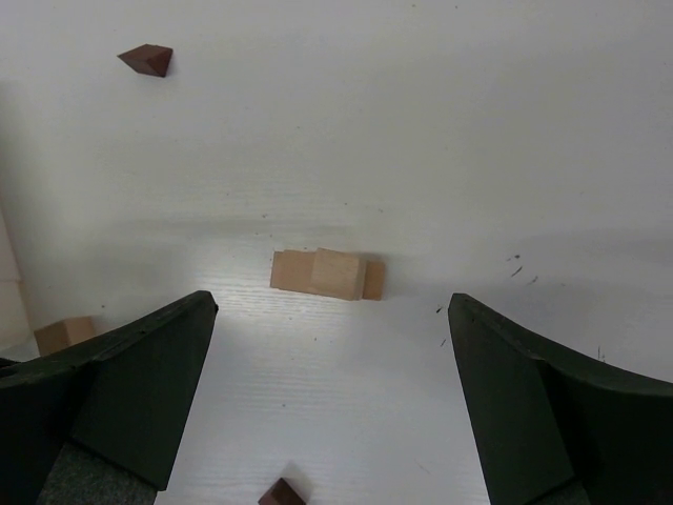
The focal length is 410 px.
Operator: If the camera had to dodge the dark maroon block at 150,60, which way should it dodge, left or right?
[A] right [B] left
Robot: A
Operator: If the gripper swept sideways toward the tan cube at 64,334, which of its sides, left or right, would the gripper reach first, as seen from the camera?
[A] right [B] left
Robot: A
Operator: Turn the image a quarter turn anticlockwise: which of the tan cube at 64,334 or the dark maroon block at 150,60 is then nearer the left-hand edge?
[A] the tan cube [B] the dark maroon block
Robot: B
